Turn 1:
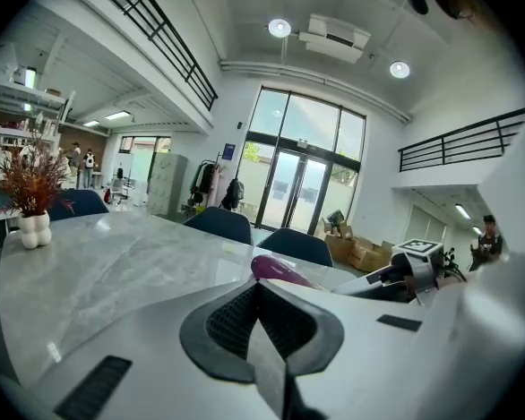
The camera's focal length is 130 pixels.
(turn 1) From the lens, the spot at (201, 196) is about 3.08 metres away.
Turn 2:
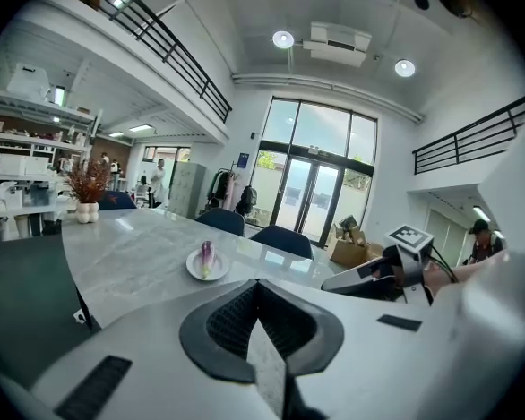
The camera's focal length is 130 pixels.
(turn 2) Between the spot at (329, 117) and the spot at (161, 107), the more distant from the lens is the spot at (329, 117).
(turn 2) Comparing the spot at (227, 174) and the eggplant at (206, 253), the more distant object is the spot at (227, 174).
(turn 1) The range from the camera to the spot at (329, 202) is 3.60 metres.
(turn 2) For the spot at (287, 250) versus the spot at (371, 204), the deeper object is the spot at (371, 204).
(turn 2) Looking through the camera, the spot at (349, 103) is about 2.97 metres away.
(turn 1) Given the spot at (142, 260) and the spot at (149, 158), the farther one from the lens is the spot at (149, 158).
